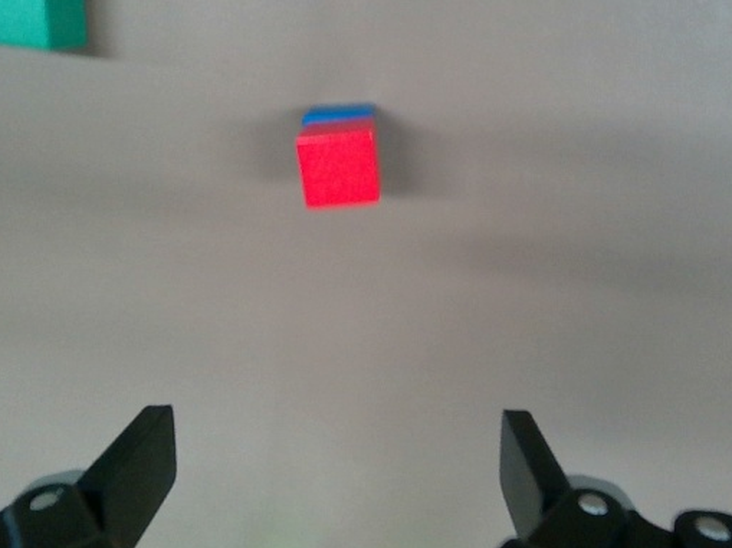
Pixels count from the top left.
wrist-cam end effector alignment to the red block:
0.6 inches left, then 3.2 inches up
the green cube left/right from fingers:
8.7 inches left
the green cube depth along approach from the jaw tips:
9.2 inches
